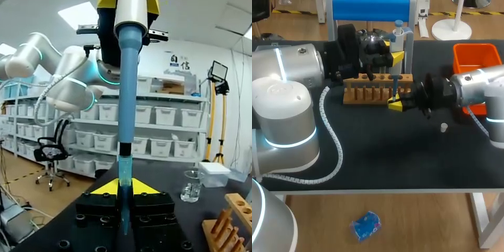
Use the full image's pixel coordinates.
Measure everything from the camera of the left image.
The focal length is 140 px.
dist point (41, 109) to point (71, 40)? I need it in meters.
1.61

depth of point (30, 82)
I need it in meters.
2.80

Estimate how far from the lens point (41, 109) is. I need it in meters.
2.26

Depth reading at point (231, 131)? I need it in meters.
1.97

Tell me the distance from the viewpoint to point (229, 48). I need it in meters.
1.93

